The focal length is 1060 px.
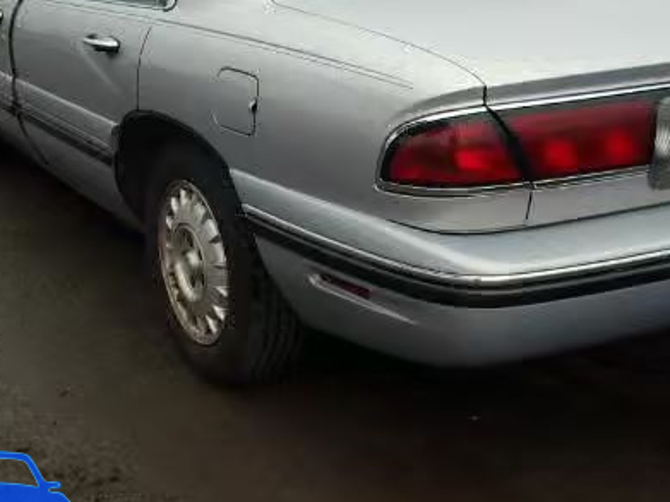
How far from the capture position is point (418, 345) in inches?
92.8

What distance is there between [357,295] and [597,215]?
572 millimetres

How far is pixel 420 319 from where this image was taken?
2301mm

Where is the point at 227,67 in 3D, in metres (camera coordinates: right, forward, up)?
(-0.28, 2.72, 0.47)

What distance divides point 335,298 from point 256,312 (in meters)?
0.48

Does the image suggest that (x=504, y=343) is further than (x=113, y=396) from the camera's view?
No

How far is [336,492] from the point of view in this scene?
8.90 feet

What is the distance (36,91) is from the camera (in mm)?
3925

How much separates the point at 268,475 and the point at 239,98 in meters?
0.97

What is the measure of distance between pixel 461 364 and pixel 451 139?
1.63 ft

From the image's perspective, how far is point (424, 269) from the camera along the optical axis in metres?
2.24

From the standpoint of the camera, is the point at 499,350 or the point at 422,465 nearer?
the point at 499,350

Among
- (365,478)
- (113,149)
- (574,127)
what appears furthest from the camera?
(113,149)

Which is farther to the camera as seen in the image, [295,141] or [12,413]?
[12,413]

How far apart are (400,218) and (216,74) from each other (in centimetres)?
75

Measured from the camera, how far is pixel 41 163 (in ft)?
14.0

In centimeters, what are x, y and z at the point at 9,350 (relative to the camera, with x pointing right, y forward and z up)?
(-104, 353, -32)

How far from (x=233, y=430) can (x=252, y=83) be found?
0.99 meters

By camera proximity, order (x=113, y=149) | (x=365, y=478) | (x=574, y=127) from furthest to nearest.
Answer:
(x=113, y=149), (x=365, y=478), (x=574, y=127)

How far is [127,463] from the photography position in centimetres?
285

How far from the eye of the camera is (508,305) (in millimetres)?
2218

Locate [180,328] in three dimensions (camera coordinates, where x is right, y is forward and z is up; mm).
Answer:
(-469, 3313, -234)

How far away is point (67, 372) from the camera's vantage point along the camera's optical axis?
3368mm
